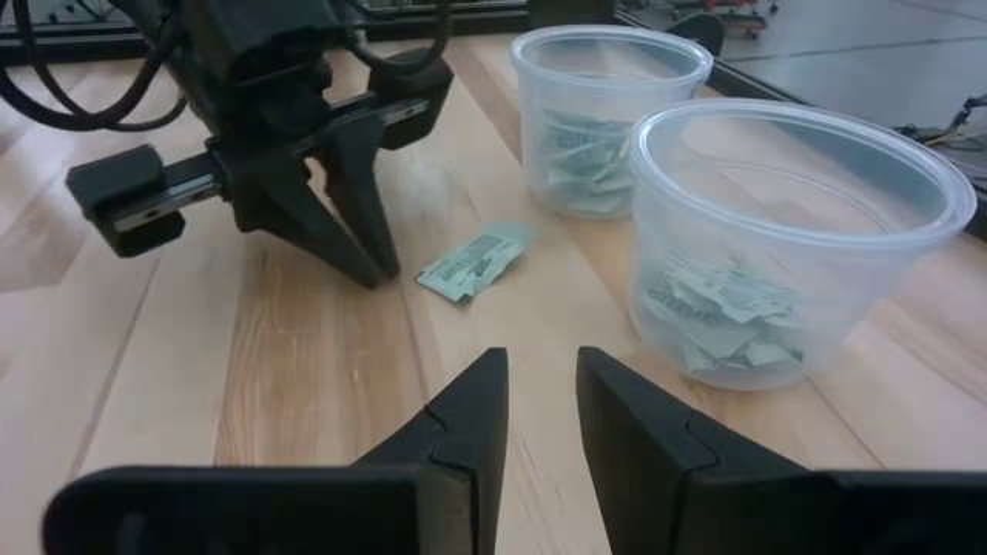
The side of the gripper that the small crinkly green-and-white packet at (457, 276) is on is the left.
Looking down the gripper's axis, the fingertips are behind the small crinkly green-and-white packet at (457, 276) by 15 centimeters.
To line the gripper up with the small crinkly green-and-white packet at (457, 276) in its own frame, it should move 3 centimeters left and 3 centimeters down.
